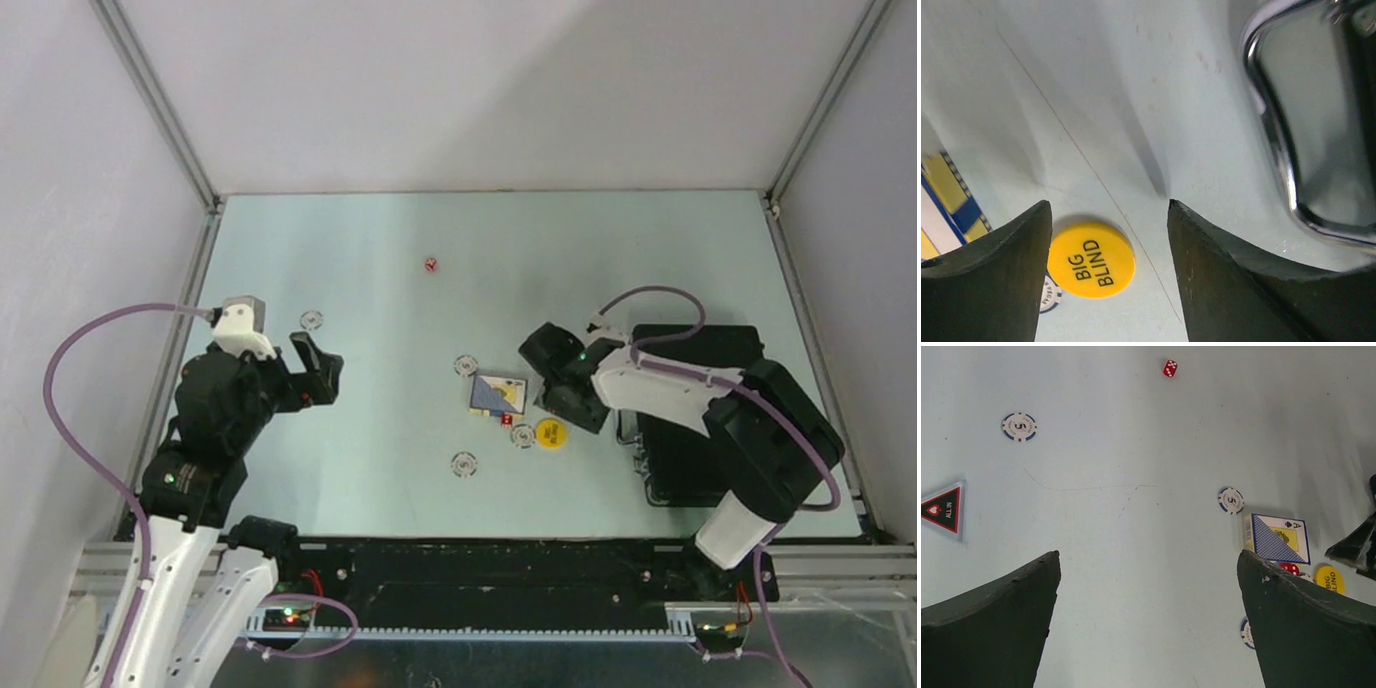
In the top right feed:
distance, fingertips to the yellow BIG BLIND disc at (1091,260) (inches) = 1.5
